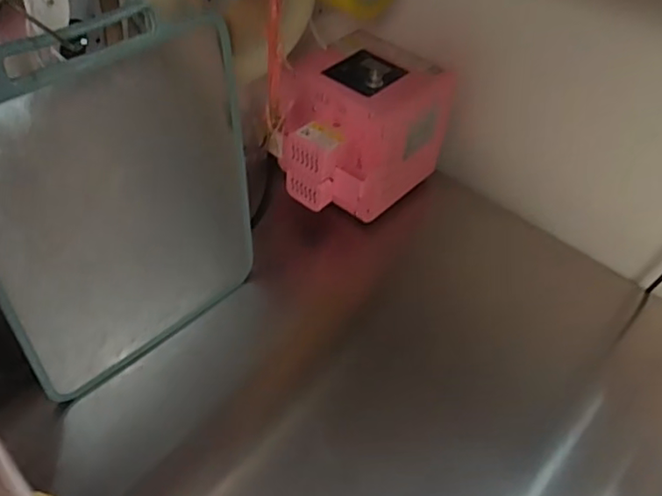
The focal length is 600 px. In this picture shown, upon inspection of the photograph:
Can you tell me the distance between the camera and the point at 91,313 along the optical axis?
24.69 inches

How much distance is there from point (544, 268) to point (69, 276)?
740 mm

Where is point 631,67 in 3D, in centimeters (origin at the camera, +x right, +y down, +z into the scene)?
(43.7, -26.2, 89.4)

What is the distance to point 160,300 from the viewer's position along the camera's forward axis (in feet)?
2.286

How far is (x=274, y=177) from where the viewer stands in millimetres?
963

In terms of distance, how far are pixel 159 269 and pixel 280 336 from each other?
1.417ft

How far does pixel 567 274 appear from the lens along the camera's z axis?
3.230ft

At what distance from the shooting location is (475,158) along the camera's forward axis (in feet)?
3.750

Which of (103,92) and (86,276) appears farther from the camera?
(86,276)

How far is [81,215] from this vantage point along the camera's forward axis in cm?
55.9

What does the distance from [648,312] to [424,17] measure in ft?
1.974

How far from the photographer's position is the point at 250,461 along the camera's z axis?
1181 mm

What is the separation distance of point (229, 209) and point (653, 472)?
89.9 cm

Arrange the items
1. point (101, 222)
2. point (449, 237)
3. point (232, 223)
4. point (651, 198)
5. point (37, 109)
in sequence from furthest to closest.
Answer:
point (449, 237), point (651, 198), point (232, 223), point (101, 222), point (37, 109)

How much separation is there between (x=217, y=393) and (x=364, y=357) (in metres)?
0.318

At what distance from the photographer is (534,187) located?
1.086 meters

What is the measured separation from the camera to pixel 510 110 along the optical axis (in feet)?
3.493

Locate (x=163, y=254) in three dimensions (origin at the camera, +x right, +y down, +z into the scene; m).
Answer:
(-0.187, 0.007, 0.669)

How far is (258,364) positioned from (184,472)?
236 millimetres

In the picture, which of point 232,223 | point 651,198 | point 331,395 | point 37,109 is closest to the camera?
point 37,109

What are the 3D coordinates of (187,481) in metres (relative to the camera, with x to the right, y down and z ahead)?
(-0.261, 0.424, 1.087)

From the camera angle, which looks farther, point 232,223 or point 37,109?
point 232,223
